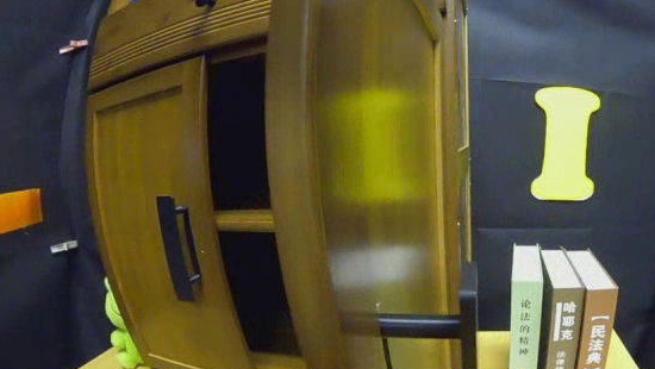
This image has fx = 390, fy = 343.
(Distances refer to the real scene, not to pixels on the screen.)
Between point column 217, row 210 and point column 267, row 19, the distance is 0.266 metres.
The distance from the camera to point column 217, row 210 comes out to 0.489 metres.
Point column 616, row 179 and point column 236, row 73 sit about 0.894 metres from each other.
